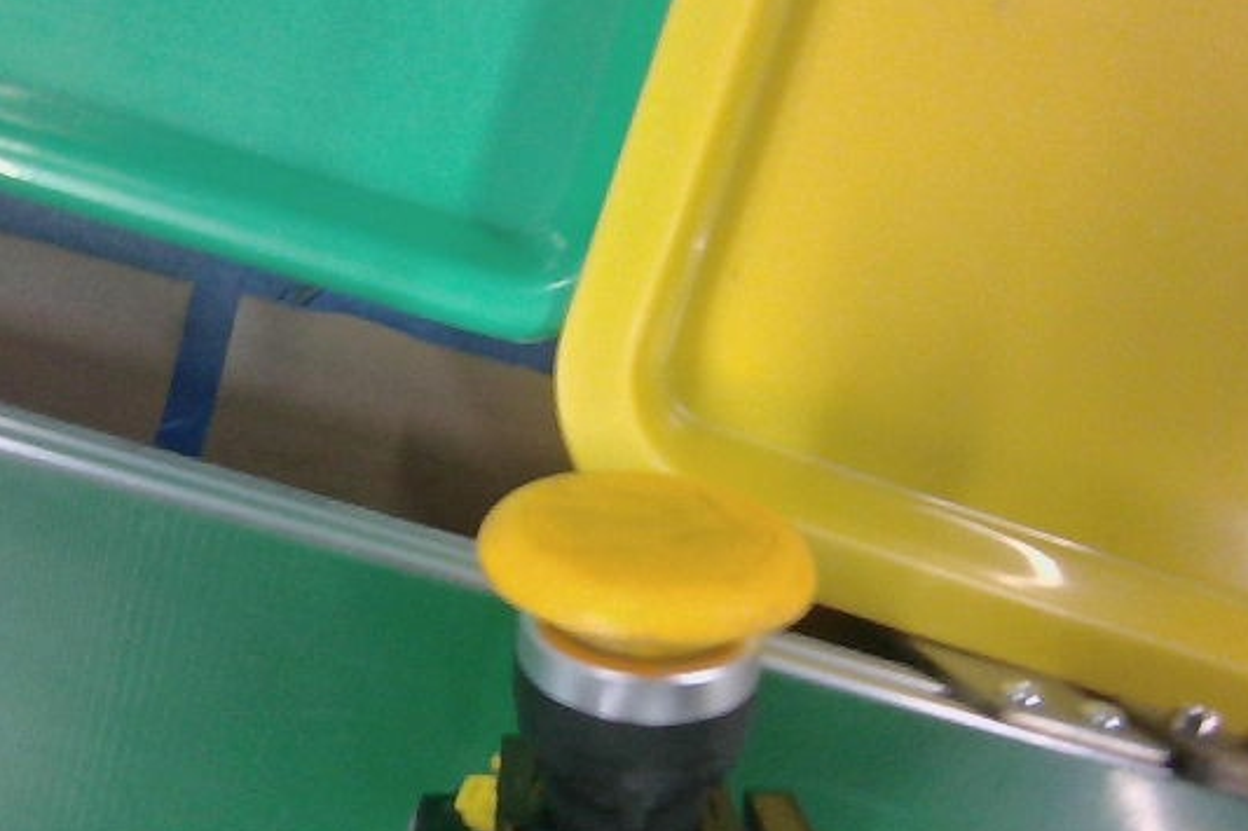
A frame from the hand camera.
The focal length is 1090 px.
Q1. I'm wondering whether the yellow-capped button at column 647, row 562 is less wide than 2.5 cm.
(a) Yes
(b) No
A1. b

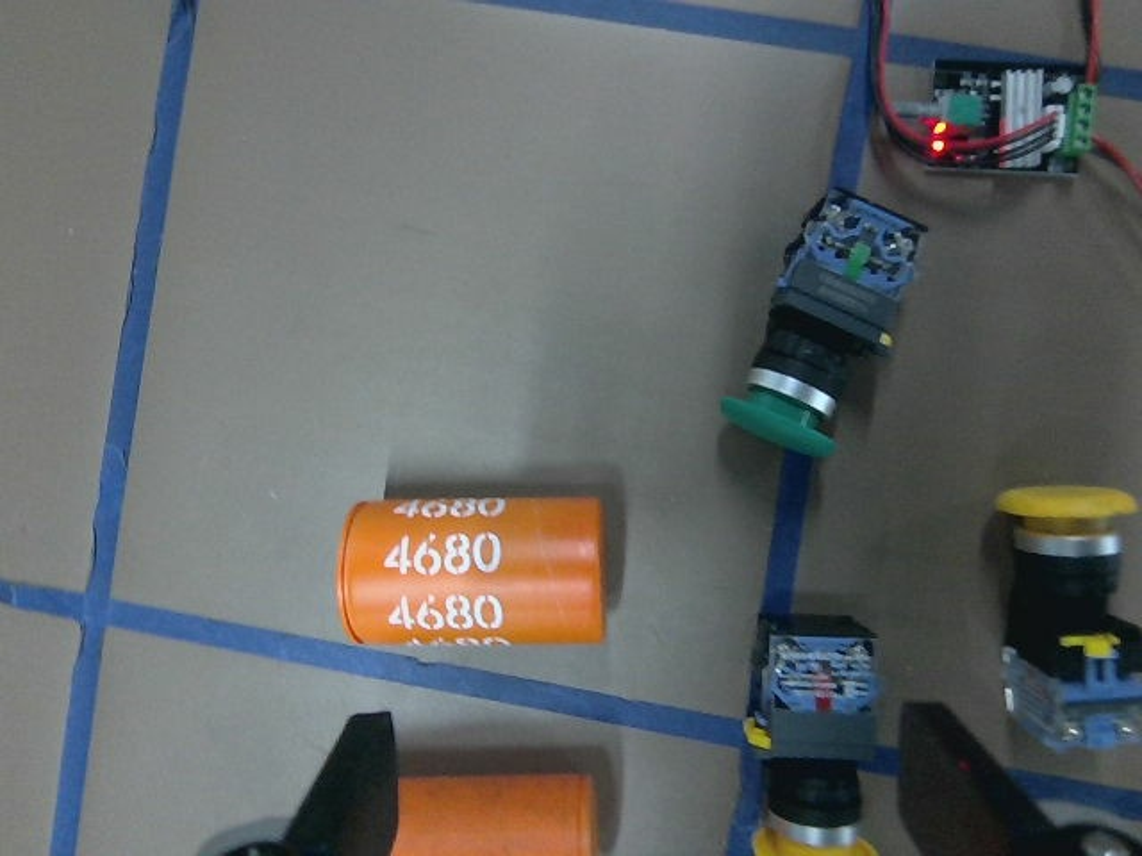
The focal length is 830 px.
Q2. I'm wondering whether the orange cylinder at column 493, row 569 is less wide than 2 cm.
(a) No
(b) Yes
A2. a

